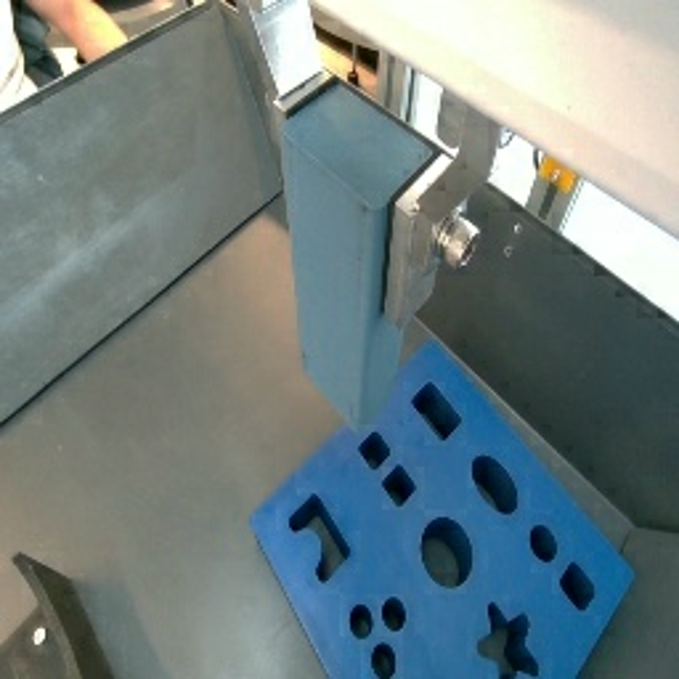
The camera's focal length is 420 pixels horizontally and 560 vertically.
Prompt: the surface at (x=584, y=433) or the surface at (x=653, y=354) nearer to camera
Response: Pretty sure it's the surface at (x=653, y=354).

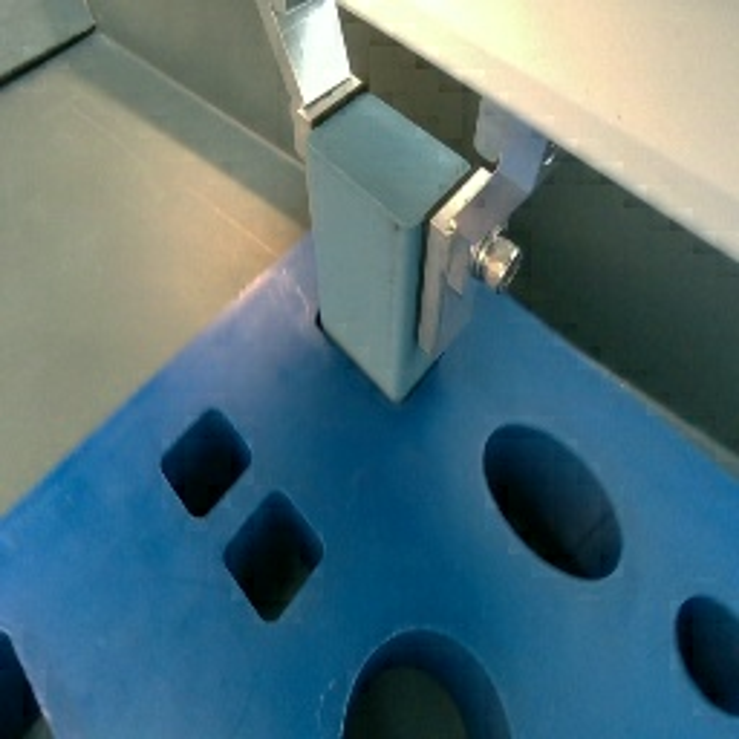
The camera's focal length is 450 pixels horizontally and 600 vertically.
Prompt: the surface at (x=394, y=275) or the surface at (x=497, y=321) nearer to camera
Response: Pretty sure it's the surface at (x=394, y=275).

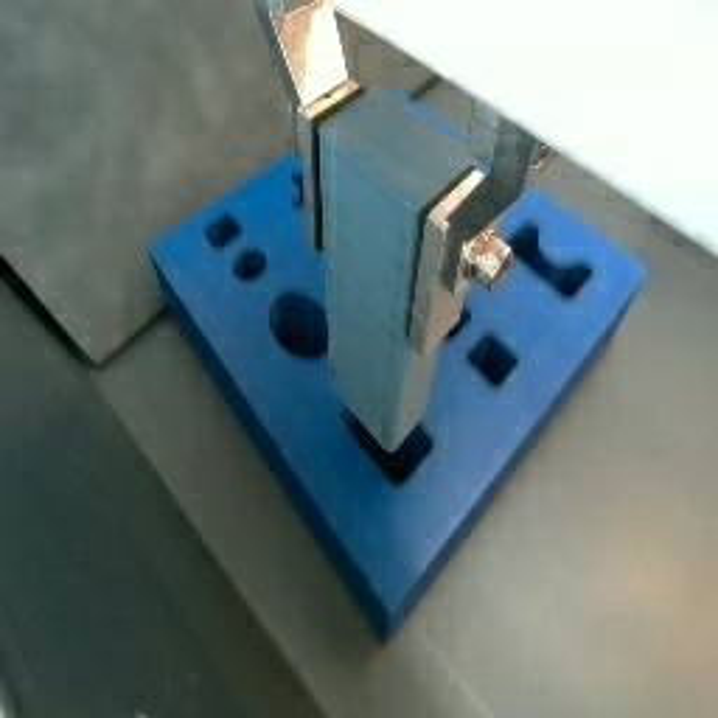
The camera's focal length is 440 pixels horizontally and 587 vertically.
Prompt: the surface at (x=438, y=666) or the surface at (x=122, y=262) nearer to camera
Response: Pretty sure it's the surface at (x=438, y=666).

